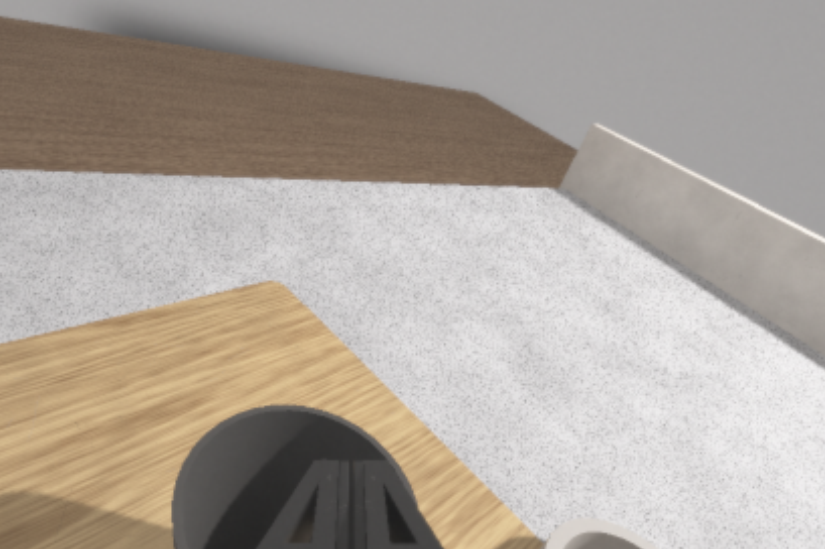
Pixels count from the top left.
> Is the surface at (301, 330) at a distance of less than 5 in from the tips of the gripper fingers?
nope
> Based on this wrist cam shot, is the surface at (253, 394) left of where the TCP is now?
yep
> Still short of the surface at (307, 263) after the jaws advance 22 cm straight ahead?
yep
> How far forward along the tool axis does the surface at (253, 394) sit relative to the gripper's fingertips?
22.4 cm
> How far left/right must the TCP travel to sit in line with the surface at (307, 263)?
left 4.0 cm
